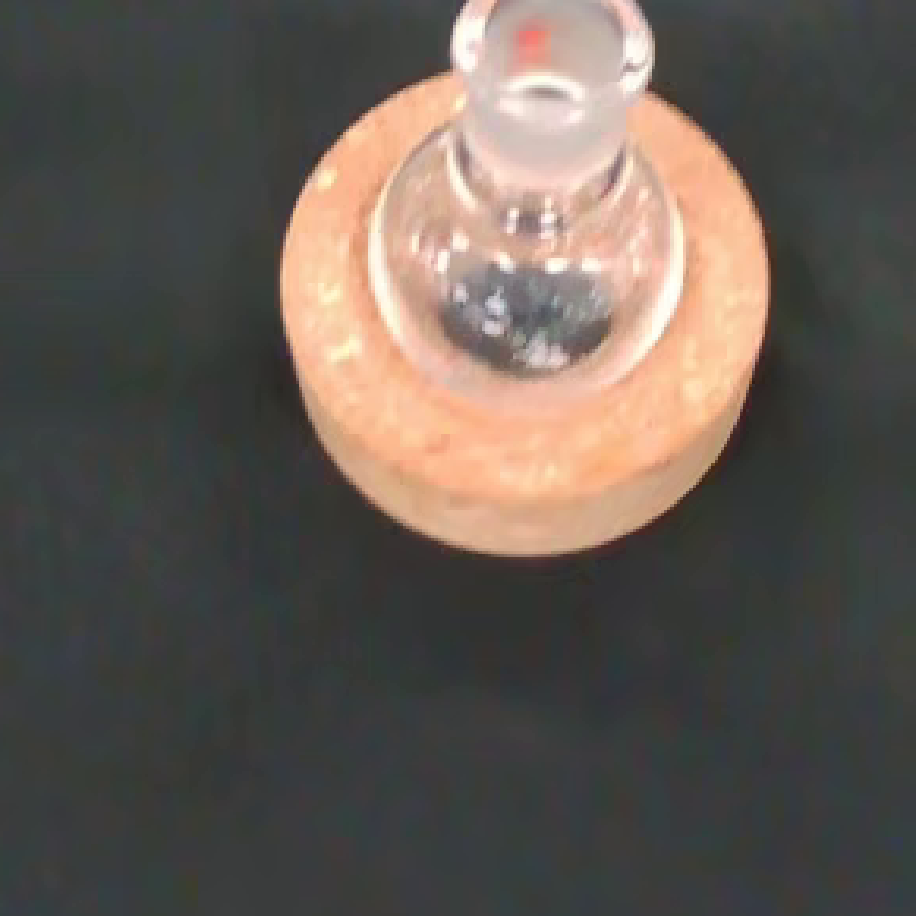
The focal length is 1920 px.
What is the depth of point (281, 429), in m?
0.321
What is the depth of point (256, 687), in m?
0.301
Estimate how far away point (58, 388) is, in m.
0.324
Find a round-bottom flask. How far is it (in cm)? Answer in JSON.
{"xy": [524, 237], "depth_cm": 28.3}
